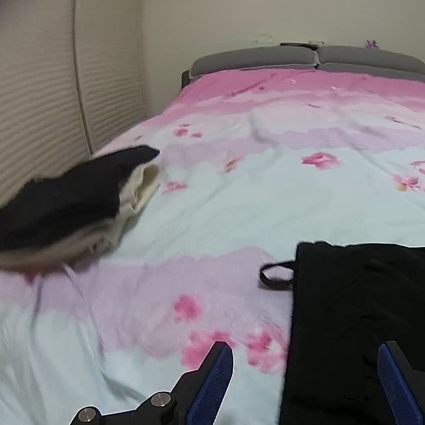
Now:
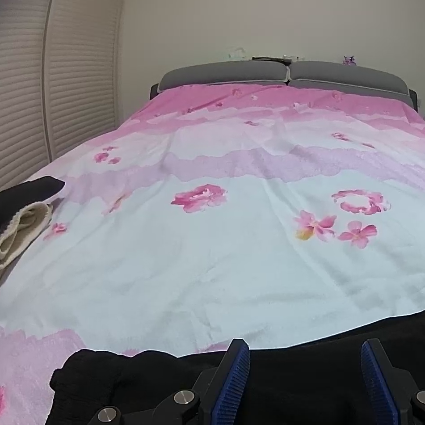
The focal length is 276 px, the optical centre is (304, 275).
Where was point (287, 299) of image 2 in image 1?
[408, 223]
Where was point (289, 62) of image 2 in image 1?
[316, 47]
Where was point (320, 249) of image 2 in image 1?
[415, 196]
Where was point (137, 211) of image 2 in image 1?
[268, 169]
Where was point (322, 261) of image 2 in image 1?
[419, 203]
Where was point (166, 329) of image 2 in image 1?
[340, 240]
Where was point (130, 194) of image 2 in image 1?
[242, 159]
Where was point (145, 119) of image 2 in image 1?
[190, 103]
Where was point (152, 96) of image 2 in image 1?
[186, 81]
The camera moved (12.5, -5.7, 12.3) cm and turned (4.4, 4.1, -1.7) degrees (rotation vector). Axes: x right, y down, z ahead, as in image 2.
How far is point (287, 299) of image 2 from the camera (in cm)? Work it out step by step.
Match in image 1: (408, 223)
Lens distortion: too large to triangulate
Depth: about 22.4 cm
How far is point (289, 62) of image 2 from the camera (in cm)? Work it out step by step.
Match in image 1: (316, 47)
Lens distortion: too large to triangulate
Depth: about 151.3 cm
